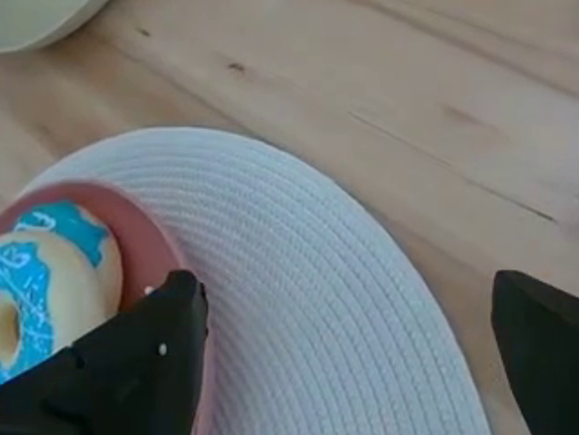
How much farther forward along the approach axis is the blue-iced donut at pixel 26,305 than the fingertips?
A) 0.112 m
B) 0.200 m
A
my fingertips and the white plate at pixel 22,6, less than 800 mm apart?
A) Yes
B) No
A
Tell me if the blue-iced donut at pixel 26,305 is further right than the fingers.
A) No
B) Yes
A
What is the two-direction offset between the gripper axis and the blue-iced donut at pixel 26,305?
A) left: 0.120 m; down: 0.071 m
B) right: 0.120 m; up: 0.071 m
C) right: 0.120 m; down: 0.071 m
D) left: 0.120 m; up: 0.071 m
A
